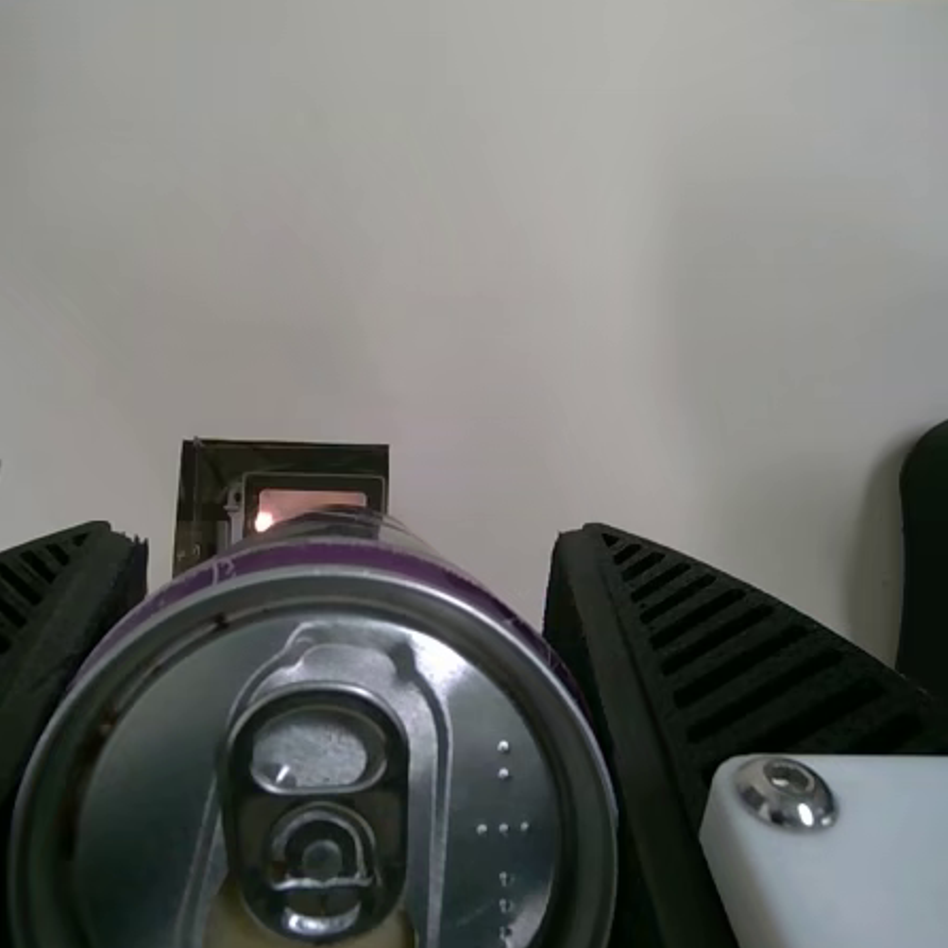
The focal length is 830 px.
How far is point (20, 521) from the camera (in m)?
0.236
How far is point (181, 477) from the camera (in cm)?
23.4
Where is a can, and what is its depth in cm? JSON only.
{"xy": [317, 774], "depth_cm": 8.1}
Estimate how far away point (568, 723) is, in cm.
8.4
